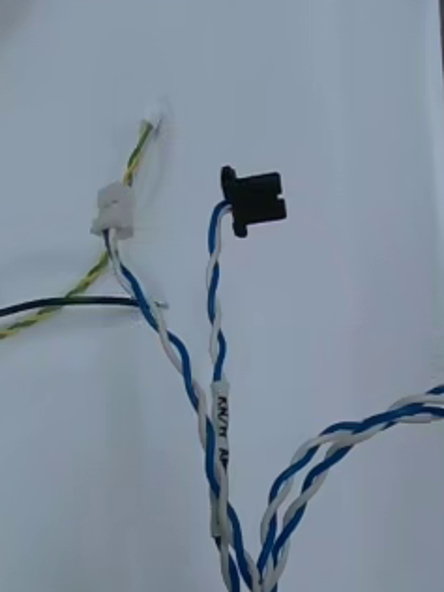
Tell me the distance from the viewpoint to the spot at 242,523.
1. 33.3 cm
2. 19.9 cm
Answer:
2
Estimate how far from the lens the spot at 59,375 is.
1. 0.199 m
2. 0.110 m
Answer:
1
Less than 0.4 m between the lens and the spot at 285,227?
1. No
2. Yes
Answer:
2
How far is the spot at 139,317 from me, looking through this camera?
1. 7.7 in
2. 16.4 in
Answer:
1
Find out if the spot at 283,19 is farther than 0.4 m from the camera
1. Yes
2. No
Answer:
2
